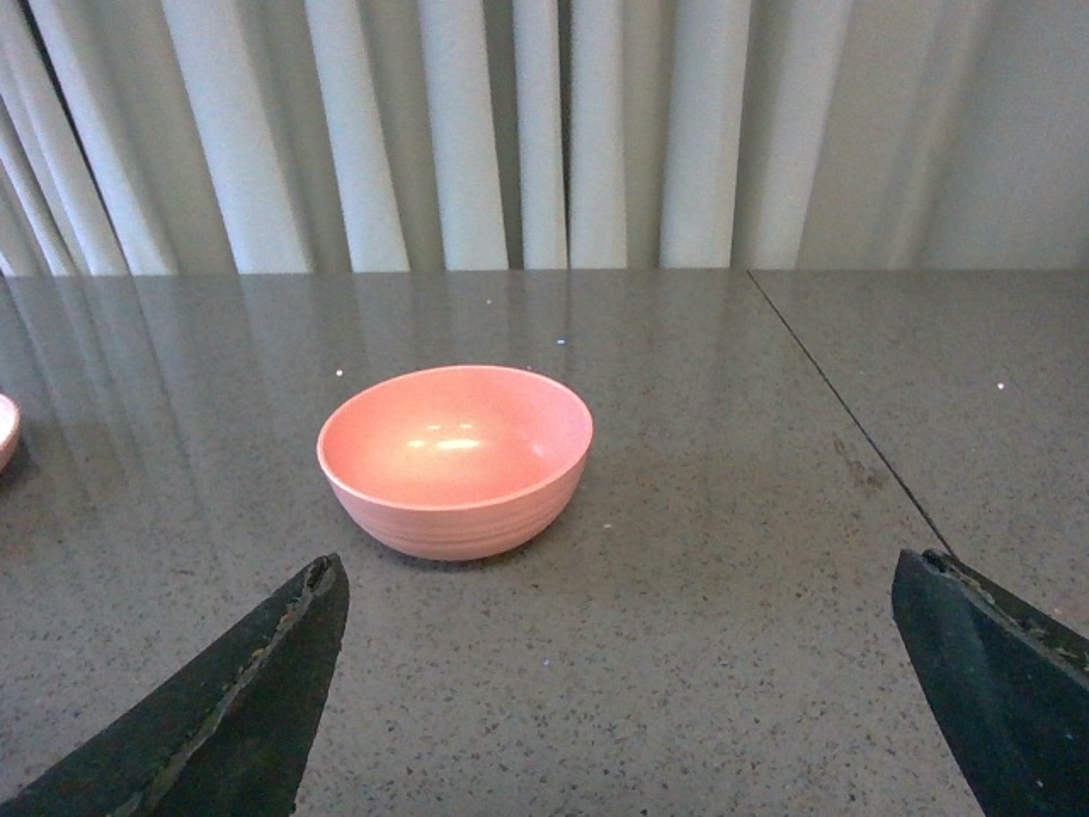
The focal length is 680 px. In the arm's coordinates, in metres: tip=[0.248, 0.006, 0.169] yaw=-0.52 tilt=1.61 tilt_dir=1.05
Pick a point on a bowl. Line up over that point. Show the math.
Bowl: pixel (456, 462)
Going straight down, the gripper lands: below the image
Error right in the image ~ -0.064 m
Error up in the image ~ 0.253 m
Image right, in the arm's axes = (cos(yaw), sin(yaw)) = (cos(-0.52), sin(-0.52)) = (0.868, -0.497)
Image up, in the arm's axes = (-sin(yaw), cos(yaw)) = (0.497, 0.868)
Move = error right * image right + error up * image up = -0.064 * (0.868, -0.497) + 0.253 * (0.497, 0.868) = (0.070, 0.251) m
Target = tip + move = (0.248, 0.006) + (0.070, 0.251) = (0.318, 0.257) m
Length of the move = sqrt(0.070**2 + 0.251**2) = 0.261 m
Lined up to begin with (within 0.02 m)? 0.261 >= 0.02, so no
